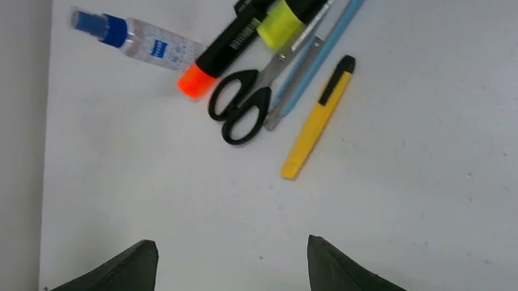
gripper aperture needed for the bottle in centimeters?
Answer:
3.1 cm
What's the span of the bottle along its longest direction in centimeters?
Answer:
11.2 cm
